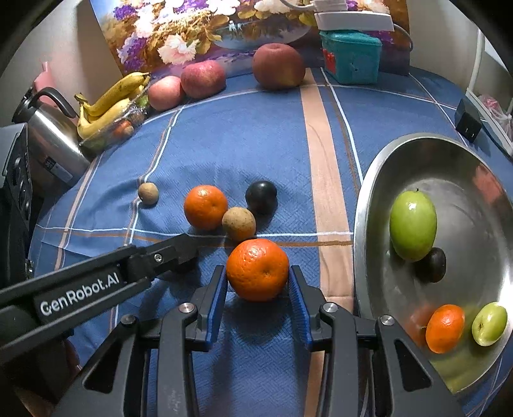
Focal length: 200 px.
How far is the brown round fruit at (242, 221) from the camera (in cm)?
14.9
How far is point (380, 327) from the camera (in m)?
0.061
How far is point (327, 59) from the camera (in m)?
0.215
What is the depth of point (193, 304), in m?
0.081
